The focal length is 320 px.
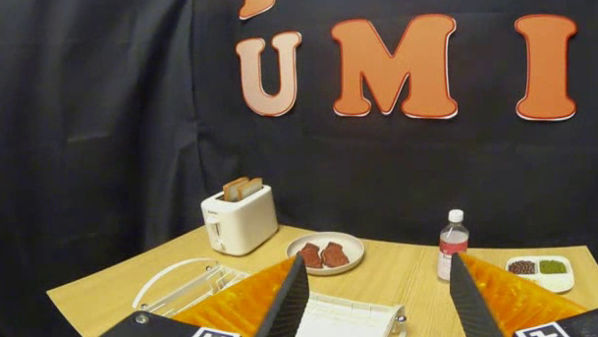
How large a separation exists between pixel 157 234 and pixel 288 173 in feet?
1.97

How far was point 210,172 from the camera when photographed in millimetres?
1247

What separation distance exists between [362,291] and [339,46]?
0.71 m

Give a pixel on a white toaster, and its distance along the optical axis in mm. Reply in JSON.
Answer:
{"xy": [239, 218], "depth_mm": 773}

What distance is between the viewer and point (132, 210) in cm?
106.3

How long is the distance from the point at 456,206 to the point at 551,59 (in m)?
0.49

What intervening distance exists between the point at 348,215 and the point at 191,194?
622 millimetres

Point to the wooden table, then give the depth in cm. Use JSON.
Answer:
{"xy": [415, 292], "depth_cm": 57.6}

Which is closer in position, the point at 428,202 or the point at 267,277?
the point at 267,277

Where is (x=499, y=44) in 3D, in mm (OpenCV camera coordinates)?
(448, -320, 577)

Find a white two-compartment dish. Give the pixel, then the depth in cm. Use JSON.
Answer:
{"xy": [540, 270], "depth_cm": 49.9}

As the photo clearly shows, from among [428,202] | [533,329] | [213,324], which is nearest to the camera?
[533,329]

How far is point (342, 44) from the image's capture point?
0.81 m

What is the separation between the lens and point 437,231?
0.81 metres

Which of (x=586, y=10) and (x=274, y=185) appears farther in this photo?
(x=274, y=185)

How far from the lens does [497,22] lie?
560mm

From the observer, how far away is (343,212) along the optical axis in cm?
97.4

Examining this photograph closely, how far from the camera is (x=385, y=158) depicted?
33.04 inches

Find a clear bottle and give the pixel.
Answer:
(453, 245)

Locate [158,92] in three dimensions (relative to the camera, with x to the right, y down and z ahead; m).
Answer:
(-0.539, -0.295, 1.093)

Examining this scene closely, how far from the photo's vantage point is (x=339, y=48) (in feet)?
2.70
